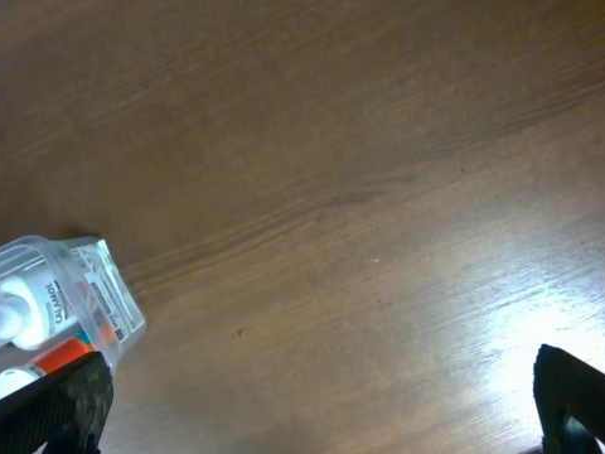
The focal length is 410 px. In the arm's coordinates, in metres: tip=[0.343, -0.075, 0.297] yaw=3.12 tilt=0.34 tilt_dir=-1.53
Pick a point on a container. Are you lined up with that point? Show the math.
Container: pixel (96, 284)
Spot straight below the gripper: (314, 232)
Offset right in the picture ≈ -0.189 m
Offset up in the picture ≈ -0.041 m
Picture right, in the arm's axes = (cos(yaw), sin(yaw)) = (cos(3.12), sin(3.12)) = (-1.000, 0.022)
Picture up, in the arm's axes = (-sin(yaw), cos(yaw)) = (-0.022, -1.000)
Move = offset right × picture right + offset up × picture up = -0.189 × (-1.000, 0.022) + (-0.041) × (-0.022, -1.000) = (0.190, 0.037) m
Goal = tip + move = (0.343, -0.075) + (0.190, 0.037) = (0.533, -0.038) m
Length of the move = √(0.190² + 0.037²) = 0.194 m
Lined up (within 0.02 m)? 0.194 ≥ 0.02, so no
